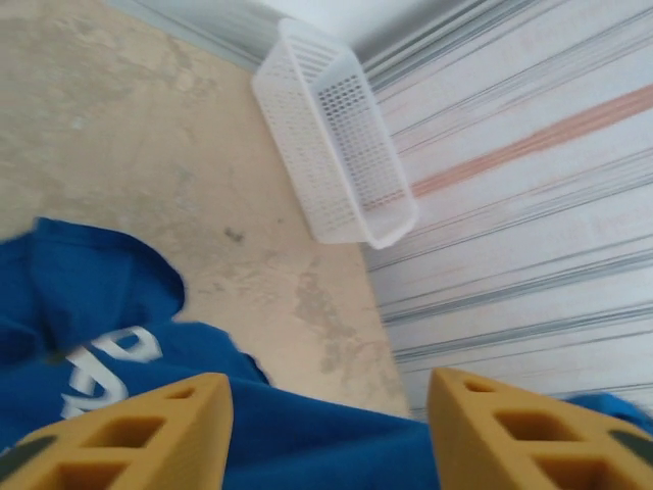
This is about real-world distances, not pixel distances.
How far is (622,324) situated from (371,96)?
560 millimetres

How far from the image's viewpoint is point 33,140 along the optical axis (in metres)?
0.324

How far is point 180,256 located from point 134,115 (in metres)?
0.157

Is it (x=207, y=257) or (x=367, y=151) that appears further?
(x=367, y=151)

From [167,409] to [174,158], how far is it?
0.416 metres

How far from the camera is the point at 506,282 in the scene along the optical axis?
686 millimetres

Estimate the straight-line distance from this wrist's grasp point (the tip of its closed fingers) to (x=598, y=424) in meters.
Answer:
0.053

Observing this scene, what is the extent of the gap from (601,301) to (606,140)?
250mm

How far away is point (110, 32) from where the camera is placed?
0.425m

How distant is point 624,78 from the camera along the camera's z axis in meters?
0.589

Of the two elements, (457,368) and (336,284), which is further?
(457,368)

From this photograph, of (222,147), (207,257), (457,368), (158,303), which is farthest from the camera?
(457,368)

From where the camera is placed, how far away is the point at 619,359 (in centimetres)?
60.6

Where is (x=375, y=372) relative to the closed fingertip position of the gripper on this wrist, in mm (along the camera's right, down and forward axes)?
(88, 180, 562)

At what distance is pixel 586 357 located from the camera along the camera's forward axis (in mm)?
629

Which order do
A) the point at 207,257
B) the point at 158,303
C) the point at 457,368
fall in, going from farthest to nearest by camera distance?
1. the point at 457,368
2. the point at 207,257
3. the point at 158,303

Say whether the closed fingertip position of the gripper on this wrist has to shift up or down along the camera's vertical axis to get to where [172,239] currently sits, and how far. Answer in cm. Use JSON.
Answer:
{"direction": "up", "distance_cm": 3.7}

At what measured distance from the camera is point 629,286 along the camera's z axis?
59.7 centimetres

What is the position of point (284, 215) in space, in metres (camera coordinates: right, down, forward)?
(-0.056, -0.039, 0.583)

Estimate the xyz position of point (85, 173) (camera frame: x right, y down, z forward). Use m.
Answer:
(-0.212, -0.062, 0.353)

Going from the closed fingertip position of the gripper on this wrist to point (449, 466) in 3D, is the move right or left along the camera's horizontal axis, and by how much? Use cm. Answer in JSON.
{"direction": "right", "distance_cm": 2.5}

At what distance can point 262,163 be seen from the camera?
0.578 meters

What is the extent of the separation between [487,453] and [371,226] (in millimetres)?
641

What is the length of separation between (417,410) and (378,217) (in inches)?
15.17

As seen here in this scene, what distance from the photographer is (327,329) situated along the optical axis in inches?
22.87

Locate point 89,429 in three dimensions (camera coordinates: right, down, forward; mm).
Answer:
(-40, 32, 67)

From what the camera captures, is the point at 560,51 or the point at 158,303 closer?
the point at 158,303
